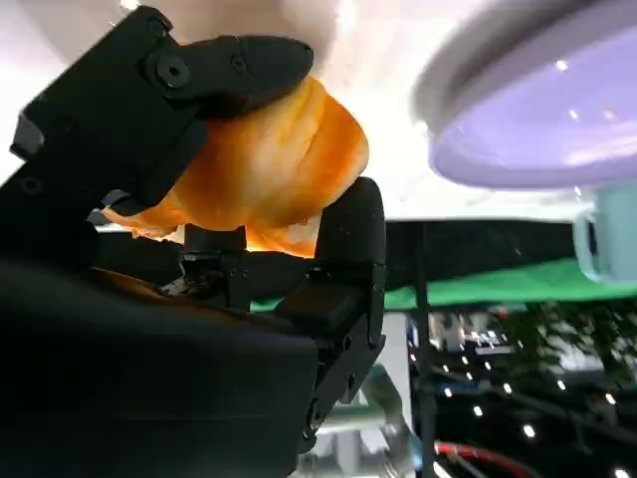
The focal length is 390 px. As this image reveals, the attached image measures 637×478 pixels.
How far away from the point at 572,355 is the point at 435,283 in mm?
3880

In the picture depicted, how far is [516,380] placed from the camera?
12.517ft

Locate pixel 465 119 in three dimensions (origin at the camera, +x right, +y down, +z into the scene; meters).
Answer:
(0.062, -0.052, 0.164)

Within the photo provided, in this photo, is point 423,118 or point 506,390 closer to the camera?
point 423,118

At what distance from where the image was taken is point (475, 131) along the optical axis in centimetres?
21.8

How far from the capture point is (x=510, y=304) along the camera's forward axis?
4.545ft

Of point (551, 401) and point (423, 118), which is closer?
point (423, 118)

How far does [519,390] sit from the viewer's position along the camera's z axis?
3.797 metres

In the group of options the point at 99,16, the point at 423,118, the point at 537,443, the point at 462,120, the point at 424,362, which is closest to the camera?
the point at 99,16

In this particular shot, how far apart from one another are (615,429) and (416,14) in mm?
4845

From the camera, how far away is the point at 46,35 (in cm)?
14.5

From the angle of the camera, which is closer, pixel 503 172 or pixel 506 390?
pixel 503 172

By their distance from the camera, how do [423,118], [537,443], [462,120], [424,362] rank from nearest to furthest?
[462,120] → [423,118] → [424,362] → [537,443]

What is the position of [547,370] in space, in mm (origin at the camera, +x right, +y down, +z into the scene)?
(2255, 1267, 3809)

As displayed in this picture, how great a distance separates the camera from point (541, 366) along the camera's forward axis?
381.3 centimetres

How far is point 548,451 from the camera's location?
3.663 m

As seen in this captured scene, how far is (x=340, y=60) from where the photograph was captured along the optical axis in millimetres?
168

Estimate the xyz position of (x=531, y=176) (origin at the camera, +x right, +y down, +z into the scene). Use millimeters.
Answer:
(146, -45, 266)

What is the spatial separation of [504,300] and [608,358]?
3821mm

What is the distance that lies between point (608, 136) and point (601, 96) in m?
0.054

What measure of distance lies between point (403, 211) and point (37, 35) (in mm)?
366

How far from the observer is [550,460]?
3.647 metres

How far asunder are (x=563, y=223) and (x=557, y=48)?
0.809m
